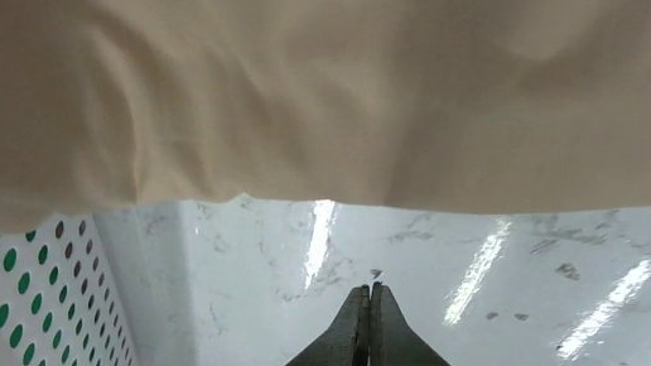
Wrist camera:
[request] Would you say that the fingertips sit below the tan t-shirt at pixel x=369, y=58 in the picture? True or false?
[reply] True
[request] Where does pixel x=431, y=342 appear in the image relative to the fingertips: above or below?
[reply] Below
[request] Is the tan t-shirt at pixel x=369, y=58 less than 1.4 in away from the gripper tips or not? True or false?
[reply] False
